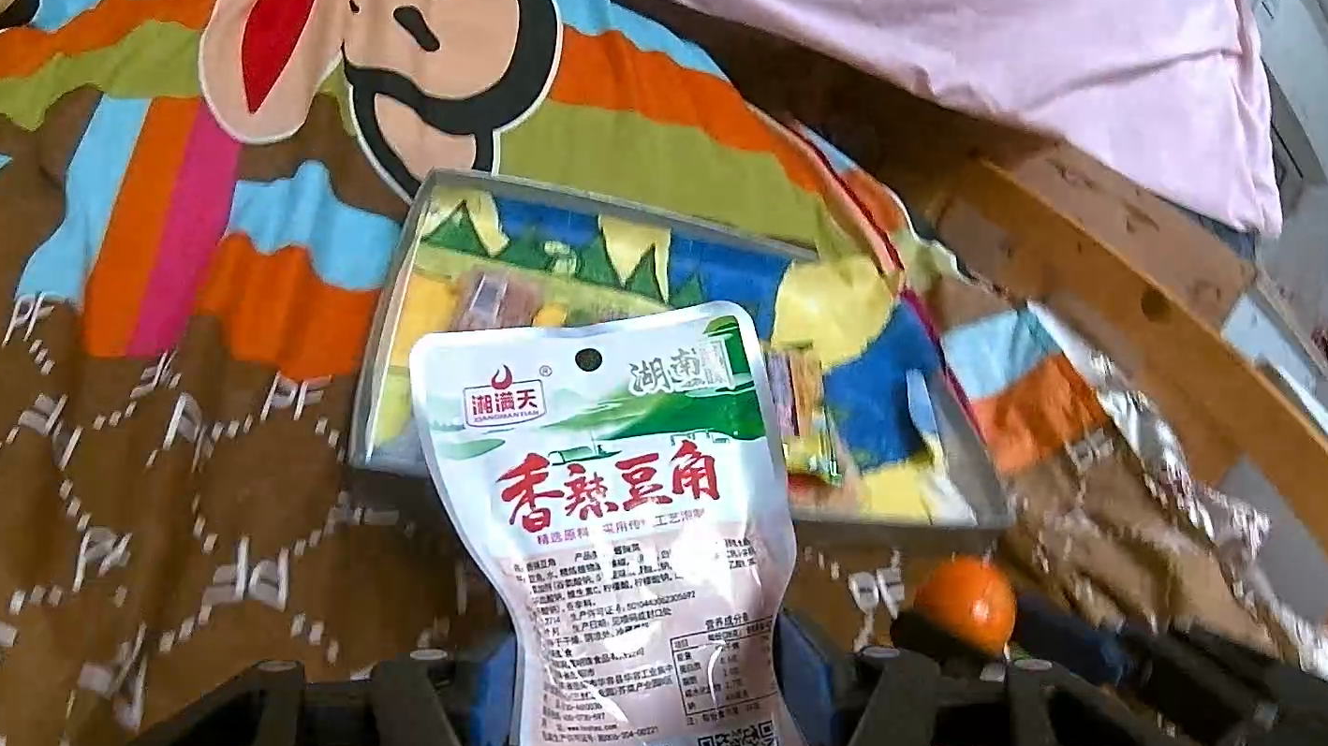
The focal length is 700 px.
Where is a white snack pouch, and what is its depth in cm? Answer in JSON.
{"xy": [605, 467], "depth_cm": 17.1}
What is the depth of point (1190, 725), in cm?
13.4
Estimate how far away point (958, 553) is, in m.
0.367
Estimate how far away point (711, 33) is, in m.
0.608
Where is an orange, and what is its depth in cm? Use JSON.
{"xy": [969, 598], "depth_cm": 18.5}
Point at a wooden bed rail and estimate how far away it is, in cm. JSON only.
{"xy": [1214, 395], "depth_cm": 39.8}
